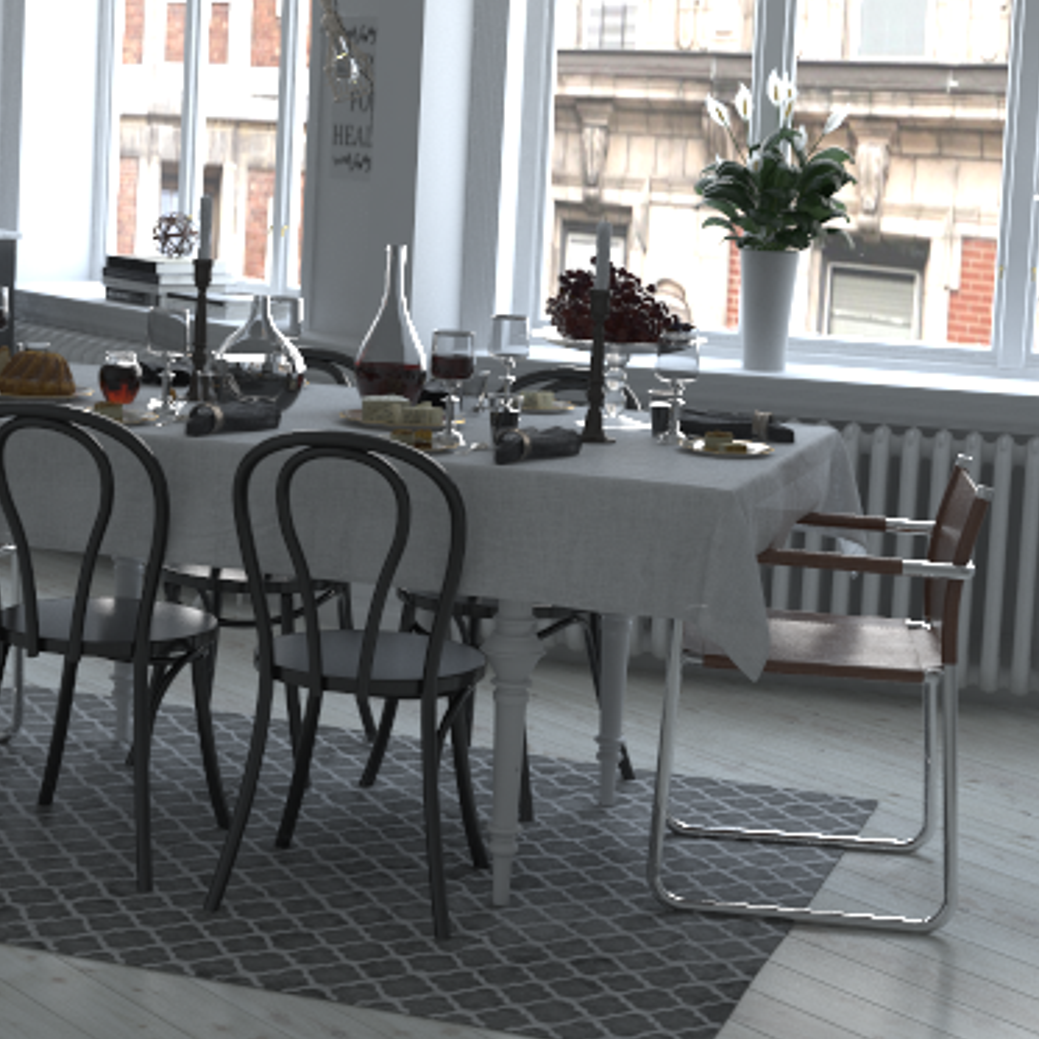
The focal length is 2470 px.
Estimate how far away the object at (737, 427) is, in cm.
503.4
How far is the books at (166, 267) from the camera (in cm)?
786.1
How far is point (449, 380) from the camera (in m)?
4.67
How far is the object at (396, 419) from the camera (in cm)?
497.3
